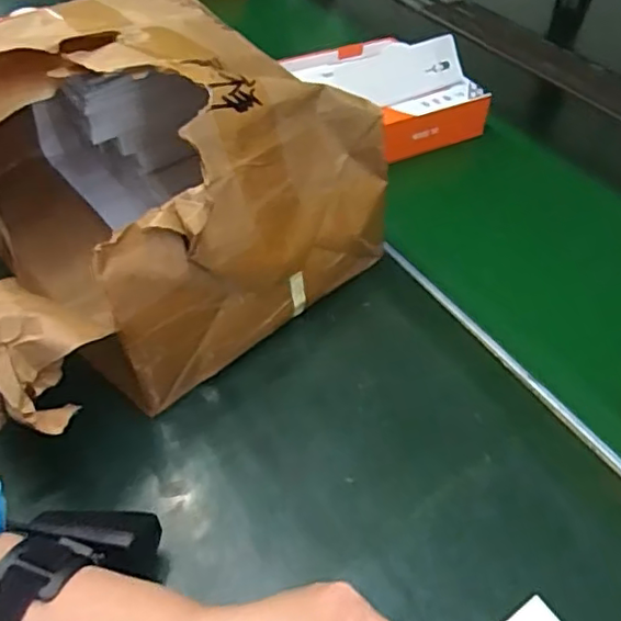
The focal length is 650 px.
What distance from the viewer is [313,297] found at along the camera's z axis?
0.53 metres

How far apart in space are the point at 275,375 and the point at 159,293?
0.425ft

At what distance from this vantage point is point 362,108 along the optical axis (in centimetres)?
47.1

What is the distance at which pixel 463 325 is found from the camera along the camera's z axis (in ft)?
1.78

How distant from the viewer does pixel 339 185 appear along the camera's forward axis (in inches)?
19.58

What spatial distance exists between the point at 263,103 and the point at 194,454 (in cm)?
24.8

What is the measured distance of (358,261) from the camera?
21.71 inches

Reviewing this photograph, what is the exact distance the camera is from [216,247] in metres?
0.44

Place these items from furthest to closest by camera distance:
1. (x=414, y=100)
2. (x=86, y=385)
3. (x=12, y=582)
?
(x=414, y=100)
(x=86, y=385)
(x=12, y=582)

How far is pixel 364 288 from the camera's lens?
1.820 feet

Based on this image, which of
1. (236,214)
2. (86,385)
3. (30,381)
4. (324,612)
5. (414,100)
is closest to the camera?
(324,612)

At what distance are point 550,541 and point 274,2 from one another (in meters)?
0.98

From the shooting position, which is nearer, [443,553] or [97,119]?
[443,553]

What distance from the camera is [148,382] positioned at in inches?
18.13

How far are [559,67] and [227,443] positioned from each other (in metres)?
0.73

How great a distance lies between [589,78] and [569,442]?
0.60m

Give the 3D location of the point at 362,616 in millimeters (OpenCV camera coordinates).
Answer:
(23, 130, 308)

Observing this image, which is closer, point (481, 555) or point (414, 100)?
point (481, 555)

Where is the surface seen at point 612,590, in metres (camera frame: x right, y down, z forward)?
(0.173, 0.156, 0.396)

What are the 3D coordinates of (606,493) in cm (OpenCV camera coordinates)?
(19.1, 11.4, 43.7)

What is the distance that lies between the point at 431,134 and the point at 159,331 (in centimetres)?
40.1

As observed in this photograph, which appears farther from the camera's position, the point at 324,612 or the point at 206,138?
the point at 206,138

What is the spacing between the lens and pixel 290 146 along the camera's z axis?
1.499 feet
